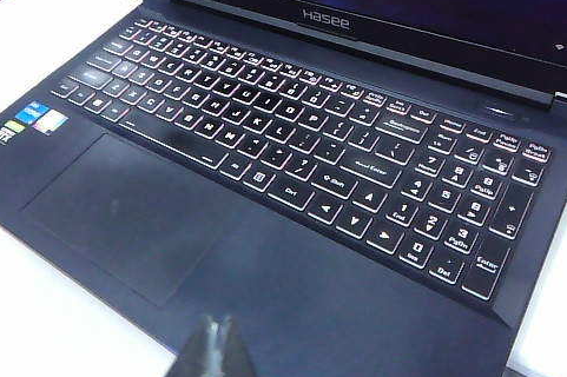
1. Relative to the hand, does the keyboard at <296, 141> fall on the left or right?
right
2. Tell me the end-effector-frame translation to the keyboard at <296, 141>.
2.3 centimetres right, 10.6 centimetres down, 21.4 centimetres forward
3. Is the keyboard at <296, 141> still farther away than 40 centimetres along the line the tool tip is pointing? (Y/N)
N
